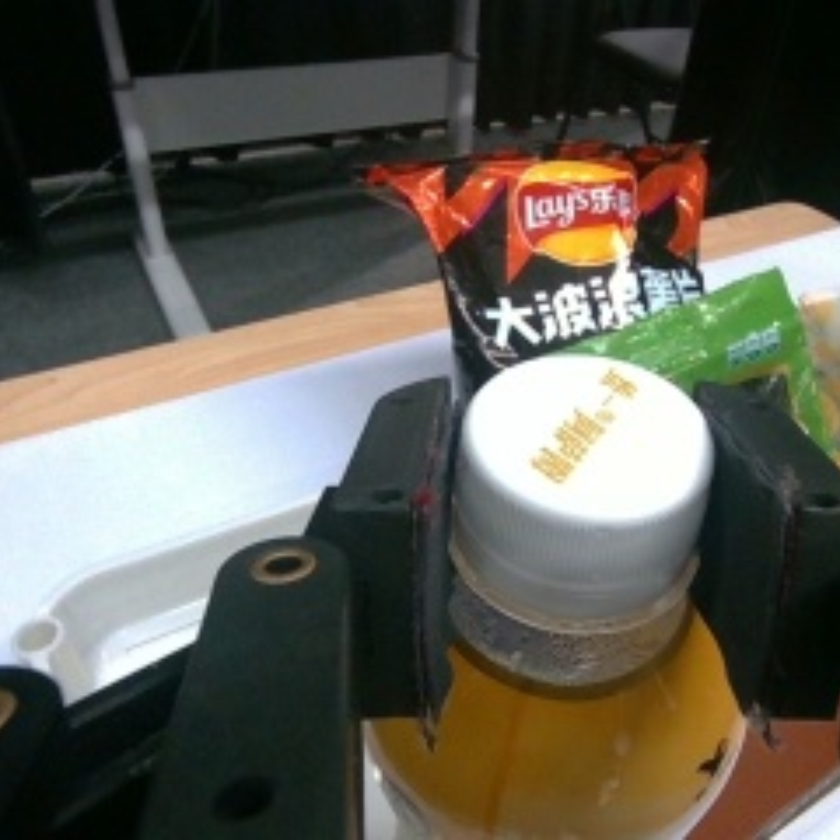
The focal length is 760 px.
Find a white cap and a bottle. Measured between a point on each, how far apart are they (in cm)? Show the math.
White cap: pixel (586, 442), depth ≈ 9.2 cm
Bottle: pixel (589, 719), depth ≈ 9.6 cm
Offset across the image ≈ 3.5 cm
Depth offset = 9.6 - 9.2 = 0.4 cm
Total distance = √(offset across the image² + depth offset²) = √(3.5² + 0.4²) = 3.5 cm
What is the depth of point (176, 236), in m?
1.762
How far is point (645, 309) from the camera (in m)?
0.314
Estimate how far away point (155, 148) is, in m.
1.553
